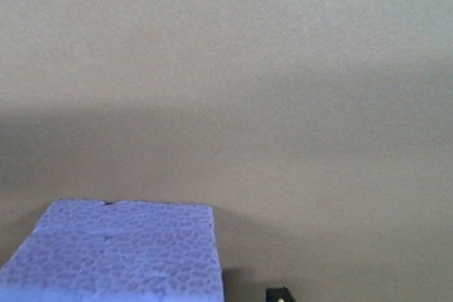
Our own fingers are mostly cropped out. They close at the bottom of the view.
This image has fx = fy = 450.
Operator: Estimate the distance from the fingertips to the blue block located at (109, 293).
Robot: Looks like 6 centimeters.
